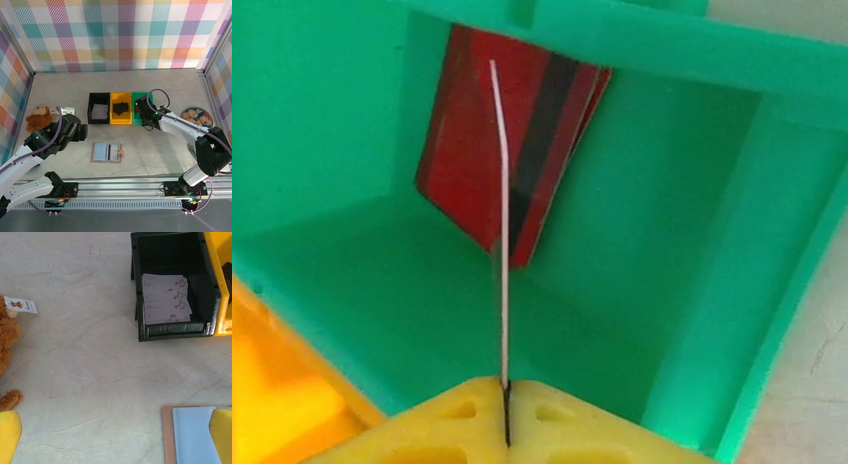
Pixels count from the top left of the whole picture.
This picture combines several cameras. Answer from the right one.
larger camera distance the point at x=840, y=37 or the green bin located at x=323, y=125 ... The green bin located at x=323, y=125
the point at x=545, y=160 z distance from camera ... 196 mm
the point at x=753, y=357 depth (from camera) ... 145 mm
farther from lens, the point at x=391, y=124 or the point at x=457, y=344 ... The point at x=391, y=124
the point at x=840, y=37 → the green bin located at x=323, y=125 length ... 164 mm
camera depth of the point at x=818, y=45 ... 108 mm
